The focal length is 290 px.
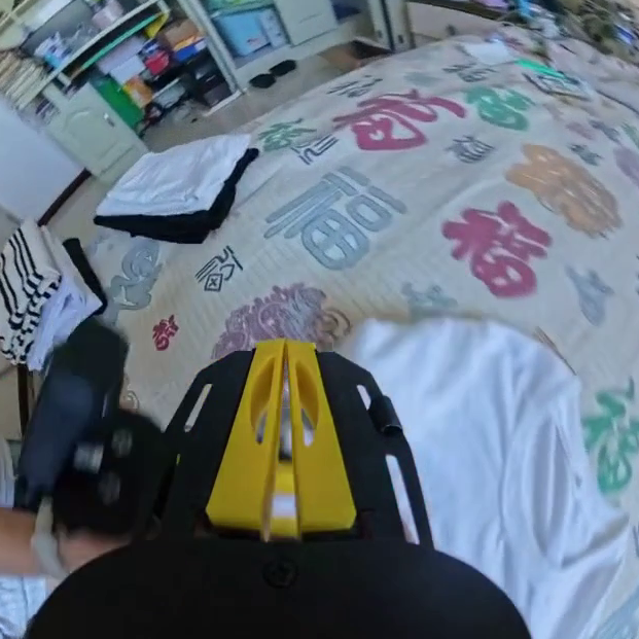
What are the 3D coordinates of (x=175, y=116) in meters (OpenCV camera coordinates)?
(-1.343, -2.050, 2.256)

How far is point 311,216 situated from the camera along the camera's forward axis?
436 millimetres

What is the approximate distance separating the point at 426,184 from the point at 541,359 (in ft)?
0.981

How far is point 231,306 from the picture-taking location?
403mm

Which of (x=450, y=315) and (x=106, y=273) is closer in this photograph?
(x=450, y=315)

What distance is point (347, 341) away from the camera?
33.5 centimetres

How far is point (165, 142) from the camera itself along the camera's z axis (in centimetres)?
201.9

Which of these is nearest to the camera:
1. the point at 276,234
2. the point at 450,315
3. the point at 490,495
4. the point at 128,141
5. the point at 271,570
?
the point at 271,570

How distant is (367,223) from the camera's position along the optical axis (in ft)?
1.330

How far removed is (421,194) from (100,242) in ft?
2.470

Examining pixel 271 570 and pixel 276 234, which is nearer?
pixel 271 570

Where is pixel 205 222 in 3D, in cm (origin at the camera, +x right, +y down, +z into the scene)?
(-20.6, -18.2, 49.2)

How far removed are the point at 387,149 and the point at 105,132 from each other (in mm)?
2616

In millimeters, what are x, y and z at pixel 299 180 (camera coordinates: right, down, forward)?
(-31, -246, 483)

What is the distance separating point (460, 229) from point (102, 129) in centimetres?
280.7

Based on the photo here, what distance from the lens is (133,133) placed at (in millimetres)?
1894

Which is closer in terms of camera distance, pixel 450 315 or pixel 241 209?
pixel 450 315

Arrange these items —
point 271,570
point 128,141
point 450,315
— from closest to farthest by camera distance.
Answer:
point 271,570 → point 450,315 → point 128,141

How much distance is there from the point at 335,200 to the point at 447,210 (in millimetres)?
169

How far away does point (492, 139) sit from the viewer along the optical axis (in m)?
0.430

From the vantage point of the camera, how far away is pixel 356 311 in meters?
0.353

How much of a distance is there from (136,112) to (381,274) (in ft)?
10.000

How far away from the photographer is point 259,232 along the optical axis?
45.1cm
